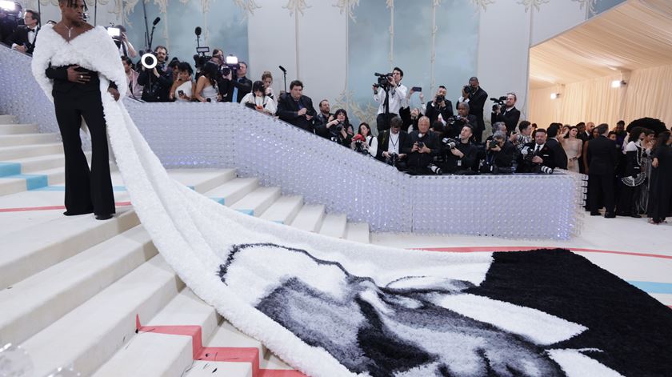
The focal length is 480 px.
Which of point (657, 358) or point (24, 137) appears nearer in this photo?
point (657, 358)

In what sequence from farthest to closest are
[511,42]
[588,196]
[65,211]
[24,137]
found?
1. [511,42]
2. [588,196]
3. [24,137]
4. [65,211]

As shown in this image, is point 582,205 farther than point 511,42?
No

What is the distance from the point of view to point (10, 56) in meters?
5.28

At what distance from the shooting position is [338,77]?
9.22m

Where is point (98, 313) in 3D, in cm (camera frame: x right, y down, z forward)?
(-96, 50, 195)

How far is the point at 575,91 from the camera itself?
13.5 metres

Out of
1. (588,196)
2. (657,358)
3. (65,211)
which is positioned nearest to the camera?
(657,358)

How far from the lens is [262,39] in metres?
9.14

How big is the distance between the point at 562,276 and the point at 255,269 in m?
2.28

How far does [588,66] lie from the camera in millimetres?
10875

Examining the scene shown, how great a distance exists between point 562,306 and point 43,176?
398cm

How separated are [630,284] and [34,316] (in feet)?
12.0

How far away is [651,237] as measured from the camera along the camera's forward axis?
5.61 m

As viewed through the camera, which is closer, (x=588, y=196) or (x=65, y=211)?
(x=65, y=211)

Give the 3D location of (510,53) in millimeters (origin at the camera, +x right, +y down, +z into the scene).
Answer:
(3245, -2510, 8984)

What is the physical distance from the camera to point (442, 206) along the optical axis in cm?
552

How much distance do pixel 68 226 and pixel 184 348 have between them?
1.11m

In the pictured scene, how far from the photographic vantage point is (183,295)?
247 centimetres

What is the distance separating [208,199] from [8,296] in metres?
1.53

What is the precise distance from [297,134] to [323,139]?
11.9 inches

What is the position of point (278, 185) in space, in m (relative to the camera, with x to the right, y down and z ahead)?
(-0.66, -0.04, 5.55)

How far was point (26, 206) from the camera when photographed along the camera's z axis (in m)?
3.16
